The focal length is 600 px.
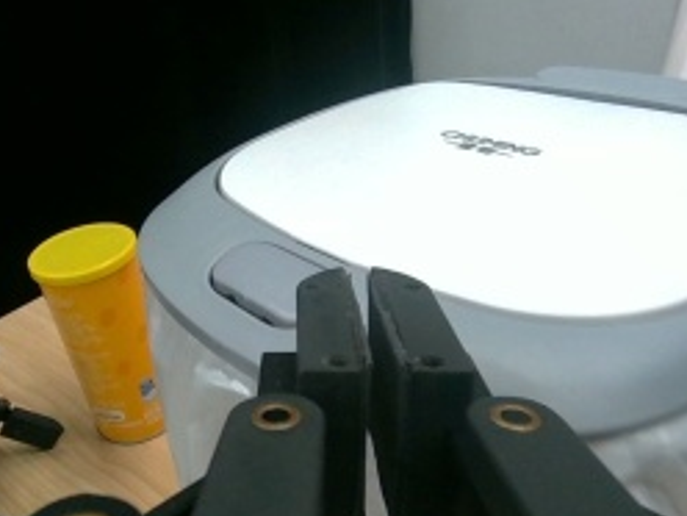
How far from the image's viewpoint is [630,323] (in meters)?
0.107

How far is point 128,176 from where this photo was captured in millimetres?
1260

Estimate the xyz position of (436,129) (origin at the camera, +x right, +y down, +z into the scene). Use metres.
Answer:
(0.034, -0.048, 0.230)

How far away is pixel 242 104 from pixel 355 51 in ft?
1.044

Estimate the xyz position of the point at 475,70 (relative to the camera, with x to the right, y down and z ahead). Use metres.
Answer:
(0.381, -0.545, 1.811)

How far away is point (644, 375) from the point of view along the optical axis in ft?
0.319

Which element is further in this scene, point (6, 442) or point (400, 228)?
point (6, 442)

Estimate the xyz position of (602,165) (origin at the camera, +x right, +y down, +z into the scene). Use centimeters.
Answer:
(8.1, -2.9, 19.4)

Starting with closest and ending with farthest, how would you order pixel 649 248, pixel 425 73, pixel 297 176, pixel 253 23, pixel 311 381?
pixel 311 381, pixel 649 248, pixel 297 176, pixel 253 23, pixel 425 73

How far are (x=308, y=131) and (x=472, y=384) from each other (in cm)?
17.9

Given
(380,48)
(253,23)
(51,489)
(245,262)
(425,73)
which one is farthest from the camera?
(425,73)

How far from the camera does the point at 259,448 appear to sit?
2.51 inches

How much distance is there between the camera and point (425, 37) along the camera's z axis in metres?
1.836

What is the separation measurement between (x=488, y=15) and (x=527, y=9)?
0.348ft

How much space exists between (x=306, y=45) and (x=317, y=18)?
0.068 meters

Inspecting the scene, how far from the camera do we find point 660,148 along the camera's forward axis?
0.202 metres

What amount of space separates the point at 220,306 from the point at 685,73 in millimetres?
1938

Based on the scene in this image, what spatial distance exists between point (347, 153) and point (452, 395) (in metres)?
0.152

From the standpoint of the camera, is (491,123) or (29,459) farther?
(29,459)

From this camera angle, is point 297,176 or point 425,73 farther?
point 425,73

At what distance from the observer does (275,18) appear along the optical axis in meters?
1.429

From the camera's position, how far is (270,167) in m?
0.215

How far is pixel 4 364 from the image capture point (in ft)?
1.759
